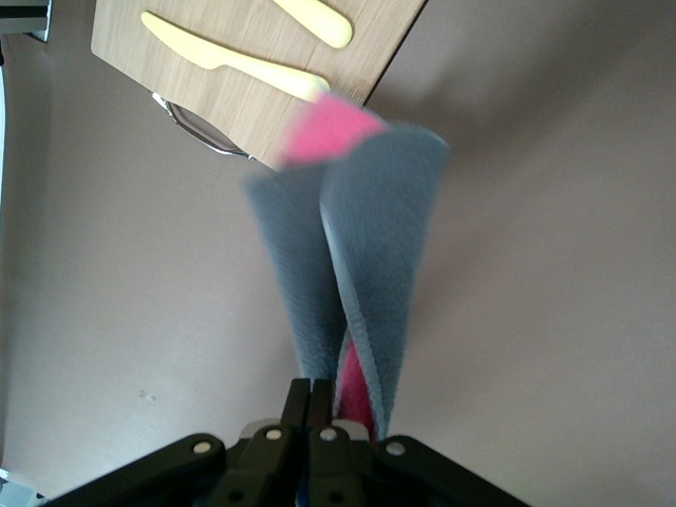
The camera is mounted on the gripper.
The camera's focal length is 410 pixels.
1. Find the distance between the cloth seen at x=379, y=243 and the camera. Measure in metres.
~0.181 metres
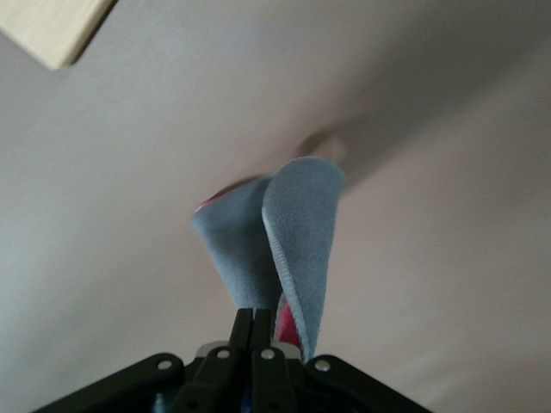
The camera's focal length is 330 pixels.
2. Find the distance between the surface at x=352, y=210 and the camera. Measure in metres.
~0.337 metres
